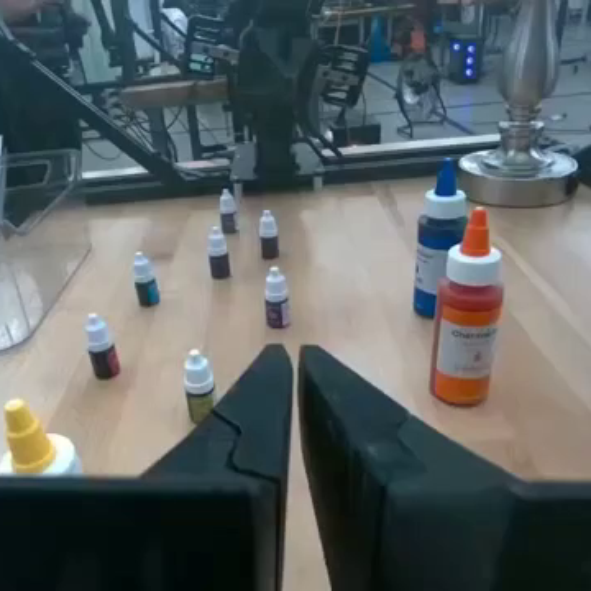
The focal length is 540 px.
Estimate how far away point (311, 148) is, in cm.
73.6
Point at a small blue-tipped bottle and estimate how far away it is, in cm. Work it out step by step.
Pixel: (442, 220)
Edges: (419, 313), (454, 173)
Size in pixels = √((454 - 419)² + (313 - 173)²) = 144 px
Real size ≈ 11.0 cm
Distance = focal length × real size / size in pixels = 540 × 11.0 / 144 = 41.2 cm
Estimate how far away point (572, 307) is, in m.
0.401
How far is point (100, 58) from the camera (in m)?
2.307
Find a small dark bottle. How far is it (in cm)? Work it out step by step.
Pixel: (99, 337)
Edges: (93, 315), (109, 378)
Size in pixels = √((109 - 93)² + (378 - 315)²) = 65 px
Real size ≈ 4.8 cm
Distance = focal length × real size / size in pixels = 540 × 4.8 / 65 = 39.9 cm
